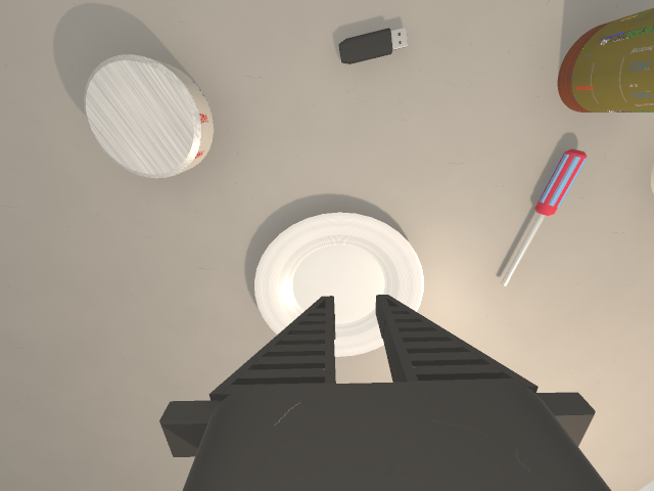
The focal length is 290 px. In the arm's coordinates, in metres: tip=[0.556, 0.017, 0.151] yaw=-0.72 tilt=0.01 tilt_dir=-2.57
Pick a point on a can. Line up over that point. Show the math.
Can: pixel (148, 116)
Spot straight below the gripper: (338, 195)
Gap right in the image ≈ -0.139 m
Gap up in the image ≈ 0.072 m
Image right, in the arm's axes = (cos(yaw), sin(yaw)) = (cos(-0.72), sin(-0.72)) = (0.752, -0.659)
Image up, in the arm's axes = (-sin(yaw), cos(yaw)) = (0.659, 0.752)
Move = gap right · image right + gap up · image up = -0.139 · (0.752, -0.659) + 0.072 · (0.659, 0.752) = (-0.057, 0.146) m
New position = tip + move = (0.556, 0.017) + (-0.057, 0.146) = (0.499, 0.163) m
Length of the move = √((-0.057)² + 0.146²) = 0.157 m
Lined up before the move (within 0.02 m)? 0.157 ≥ 0.02, so no
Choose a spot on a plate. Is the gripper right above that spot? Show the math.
Plate: pixel (339, 270)
Spot straight below the gripper: (338, 195)
Gap right in the image ≈ 0.001 m
Gap up in the image ≈ -0.078 m
Image right, in the arm's axes = (cos(yaw), sin(yaw)) = (cos(-0.72), sin(-0.72)) = (0.752, -0.659)
Image up, in the arm's axes = (-sin(yaw), cos(yaw)) = (0.659, 0.752)
Move = gap right · image right + gap up · image up = 0.001 · (0.752, -0.659) + (-0.078) · (0.659, 0.752) = (-0.051, -0.059) m
New position = tip + move = (0.556, 0.017) + (-0.051, -0.059) = (0.505, -0.042) m
Length of the move = √((-0.051)² + (-0.059)²) = 0.078 m
Lined up (within 0.02 m)? 0.078 ≥ 0.02, so no
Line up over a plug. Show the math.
Plug: pixel (372, 45)
Spot straight below the gripper: (338, 195)
Gap right in the image ≈ 0.027 m
Gap up in the image ≈ 0.115 m
Image right, in the arm's axes = (cos(yaw), sin(yaw)) = (cos(-0.72), sin(-0.72)) = (0.752, -0.659)
Image up, in the arm's axes = (-sin(yaw), cos(yaw)) = (0.659, 0.752)
Move = gap right · image right + gap up · image up = 0.027 · (0.752, -0.659) + 0.115 · (0.659, 0.752) = (0.096, 0.069) m
New position = tip + move = (0.556, 0.017) + (0.096, 0.069) = (0.652, 0.086) m
Length of the move = √(0.096² + 0.069²) = 0.118 m
Lined up before the move (within 0.02 m)? 0.118 ≥ 0.02, so no
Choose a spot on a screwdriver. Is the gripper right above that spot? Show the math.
Screwdriver: pixel (551, 197)
Spot straight below the gripper: (338, 195)
Gap right in the image ≈ 0.189 m
Gap up in the image ≈ -0.005 m
Image right, in the arm's axes = (cos(yaw), sin(yaw)) = (cos(-0.72), sin(-0.72)) = (0.752, -0.659)
Image up, in the arm's axes = (-sin(yaw), cos(yaw)) = (0.659, 0.752)
Move = gap right · image right + gap up · image up = 0.189 · (0.752, -0.659) + (-0.005) · (0.659, 0.752) = (0.139, -0.128) m
New position = tip + move = (0.556, 0.017) + (0.139, -0.128) = (0.695, -0.111) m
Length of the move = √(0.139² + (-0.128)²) = 0.189 m
Lined up (within 0.02 m)? 0.189 ≥ 0.02, so no
